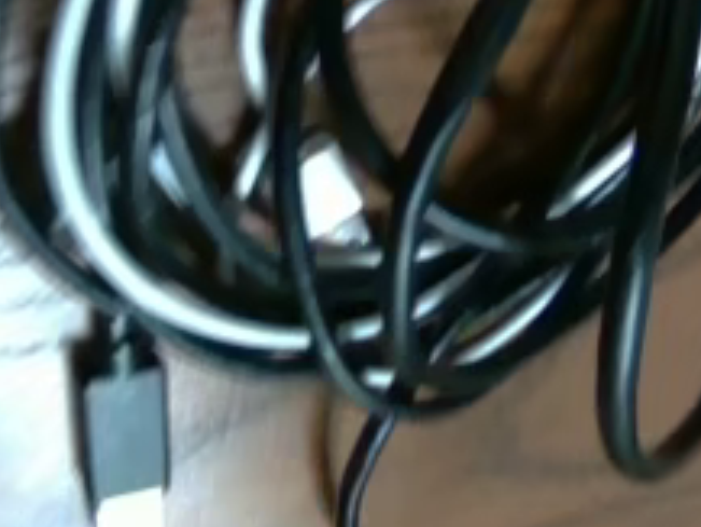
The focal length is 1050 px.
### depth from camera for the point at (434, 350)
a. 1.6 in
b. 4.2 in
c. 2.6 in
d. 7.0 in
d

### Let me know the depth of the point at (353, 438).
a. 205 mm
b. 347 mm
a

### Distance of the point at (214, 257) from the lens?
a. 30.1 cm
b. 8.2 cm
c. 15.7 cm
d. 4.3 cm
c

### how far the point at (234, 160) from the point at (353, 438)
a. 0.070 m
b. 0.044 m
a

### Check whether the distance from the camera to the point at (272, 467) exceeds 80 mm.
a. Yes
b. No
a

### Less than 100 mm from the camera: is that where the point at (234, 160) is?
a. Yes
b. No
b

